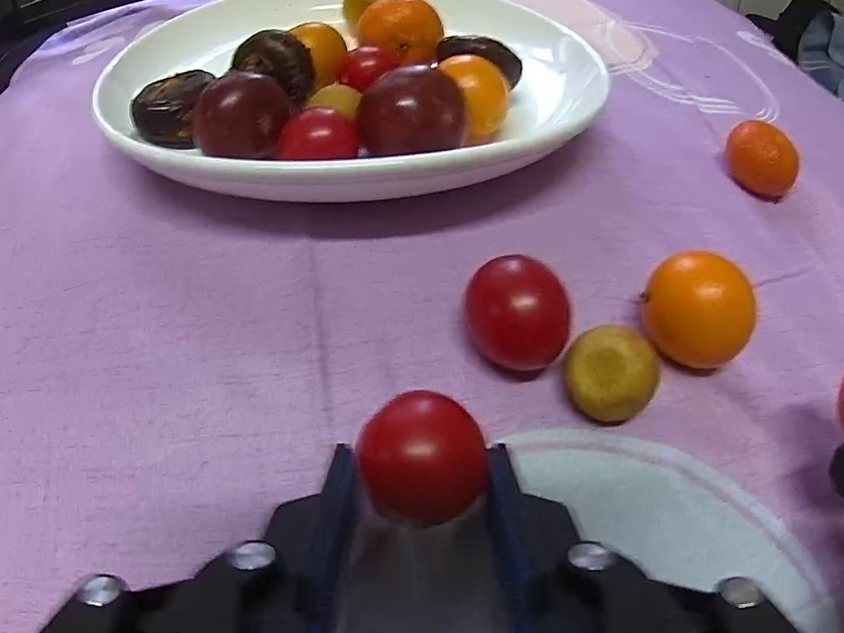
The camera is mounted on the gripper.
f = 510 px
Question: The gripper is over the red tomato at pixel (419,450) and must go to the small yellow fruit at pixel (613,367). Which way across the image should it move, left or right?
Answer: right

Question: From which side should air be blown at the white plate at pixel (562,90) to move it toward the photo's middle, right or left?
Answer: right

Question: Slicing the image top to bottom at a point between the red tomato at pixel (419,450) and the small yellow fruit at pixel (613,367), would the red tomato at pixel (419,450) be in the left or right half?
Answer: left

